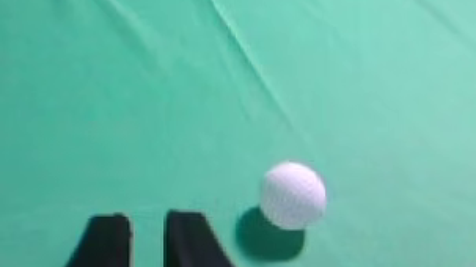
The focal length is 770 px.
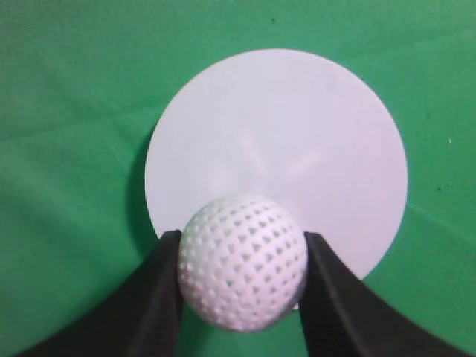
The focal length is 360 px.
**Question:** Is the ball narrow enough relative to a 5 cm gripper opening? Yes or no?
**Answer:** yes

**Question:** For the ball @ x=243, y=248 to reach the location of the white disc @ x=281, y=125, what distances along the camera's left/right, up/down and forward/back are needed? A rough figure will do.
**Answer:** right 2 cm / up 4 cm / forward 8 cm

